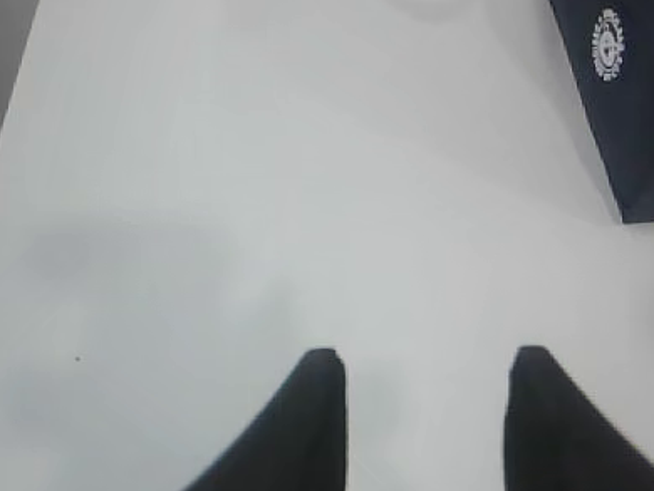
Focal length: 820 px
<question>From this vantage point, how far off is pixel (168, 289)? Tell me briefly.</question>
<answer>Depth: 0.430 m.</answer>
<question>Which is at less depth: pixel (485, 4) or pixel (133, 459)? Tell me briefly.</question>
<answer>It's pixel (133, 459).</answer>
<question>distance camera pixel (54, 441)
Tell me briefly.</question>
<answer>Close to 0.393 m.</answer>
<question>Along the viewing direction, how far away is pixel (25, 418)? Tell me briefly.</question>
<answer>Close to 0.402 m.</answer>
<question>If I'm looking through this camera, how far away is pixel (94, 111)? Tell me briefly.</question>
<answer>It's roughly 0.511 m from the lens.</answer>
